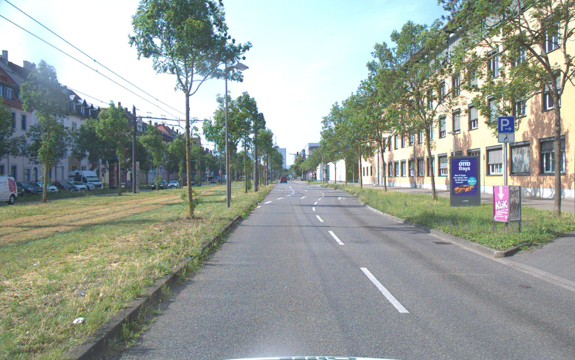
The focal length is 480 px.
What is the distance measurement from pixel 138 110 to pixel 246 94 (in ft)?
41.5

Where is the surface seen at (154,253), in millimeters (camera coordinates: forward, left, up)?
(8718, 2481, -1312)

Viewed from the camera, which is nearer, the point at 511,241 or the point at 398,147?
the point at 511,241

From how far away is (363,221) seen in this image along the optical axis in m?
18.0

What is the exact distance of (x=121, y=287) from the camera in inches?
236

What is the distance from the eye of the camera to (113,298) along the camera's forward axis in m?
5.55

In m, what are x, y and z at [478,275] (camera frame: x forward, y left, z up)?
(8.09, -3.11, -1.57)

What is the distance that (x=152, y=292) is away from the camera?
5948 millimetres

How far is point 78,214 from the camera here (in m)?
22.2

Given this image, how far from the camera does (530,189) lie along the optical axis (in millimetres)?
30021

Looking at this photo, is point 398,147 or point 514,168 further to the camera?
point 398,147

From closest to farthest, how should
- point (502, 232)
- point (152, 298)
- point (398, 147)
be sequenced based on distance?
point (152, 298), point (502, 232), point (398, 147)

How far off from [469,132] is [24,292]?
38322mm

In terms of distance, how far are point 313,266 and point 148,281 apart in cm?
325

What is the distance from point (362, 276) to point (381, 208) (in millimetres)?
15519

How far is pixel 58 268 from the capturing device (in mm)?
8067

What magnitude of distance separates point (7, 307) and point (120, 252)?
404 cm

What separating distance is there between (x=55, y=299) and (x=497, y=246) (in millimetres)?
8602

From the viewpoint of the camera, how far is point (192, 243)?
33.4ft

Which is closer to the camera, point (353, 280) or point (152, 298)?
point (152, 298)

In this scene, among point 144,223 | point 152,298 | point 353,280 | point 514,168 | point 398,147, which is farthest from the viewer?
point 398,147

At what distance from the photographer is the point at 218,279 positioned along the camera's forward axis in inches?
293

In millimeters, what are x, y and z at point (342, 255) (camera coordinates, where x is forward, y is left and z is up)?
(10048, -1045, -1545)
